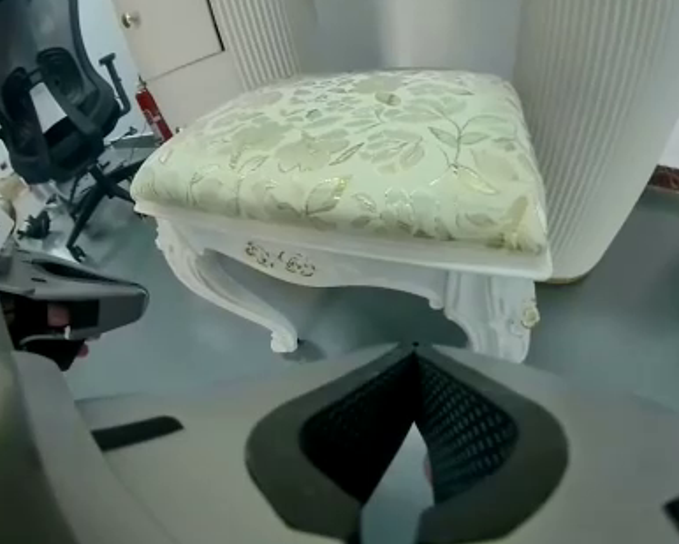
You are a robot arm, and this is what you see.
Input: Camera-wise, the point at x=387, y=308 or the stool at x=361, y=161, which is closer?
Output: the stool at x=361, y=161
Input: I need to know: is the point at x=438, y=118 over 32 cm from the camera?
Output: No.
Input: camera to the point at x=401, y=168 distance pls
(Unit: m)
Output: About 0.120 m.
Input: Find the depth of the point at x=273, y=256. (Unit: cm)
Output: About 20.3 cm.
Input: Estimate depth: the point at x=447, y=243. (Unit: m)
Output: Somewhere near 0.117 m.
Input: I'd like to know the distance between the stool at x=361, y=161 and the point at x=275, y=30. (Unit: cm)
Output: Best guess: 39.7 cm.
